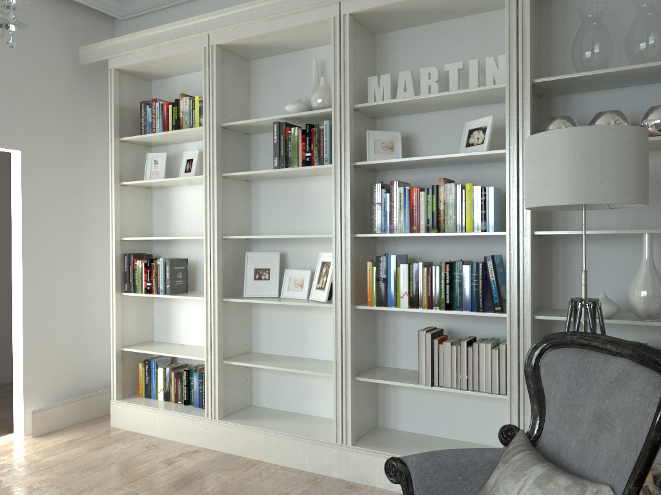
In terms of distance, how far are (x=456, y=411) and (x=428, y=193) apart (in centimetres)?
128

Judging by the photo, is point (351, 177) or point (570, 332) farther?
point (351, 177)

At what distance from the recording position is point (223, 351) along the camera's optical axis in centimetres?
378

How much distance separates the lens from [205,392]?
148 inches

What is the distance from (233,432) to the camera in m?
3.63

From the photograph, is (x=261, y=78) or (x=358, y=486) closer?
(x=358, y=486)

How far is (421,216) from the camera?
309 centimetres

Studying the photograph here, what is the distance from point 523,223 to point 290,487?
6.16 ft

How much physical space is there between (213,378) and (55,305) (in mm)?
1437

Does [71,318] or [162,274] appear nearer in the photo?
[162,274]

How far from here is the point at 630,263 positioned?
285cm

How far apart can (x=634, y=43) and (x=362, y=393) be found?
90.7 inches

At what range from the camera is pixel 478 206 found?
2.94m

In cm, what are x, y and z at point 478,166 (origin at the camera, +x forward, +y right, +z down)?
(323, 84, -46)

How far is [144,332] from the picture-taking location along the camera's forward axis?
4.45m

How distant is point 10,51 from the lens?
12.9 feet

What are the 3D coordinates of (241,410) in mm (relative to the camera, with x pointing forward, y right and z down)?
(3923, -613, 1117)

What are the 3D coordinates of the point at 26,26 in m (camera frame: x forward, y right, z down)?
(1.99, -1.06, -0.77)

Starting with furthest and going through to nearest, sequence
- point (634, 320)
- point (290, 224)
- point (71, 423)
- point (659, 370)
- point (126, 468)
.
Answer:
point (71, 423), point (290, 224), point (126, 468), point (634, 320), point (659, 370)

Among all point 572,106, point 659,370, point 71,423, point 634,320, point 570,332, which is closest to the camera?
point 659,370

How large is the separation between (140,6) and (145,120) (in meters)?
0.99

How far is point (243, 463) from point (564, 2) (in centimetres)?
318

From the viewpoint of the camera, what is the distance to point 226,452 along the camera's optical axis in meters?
3.66
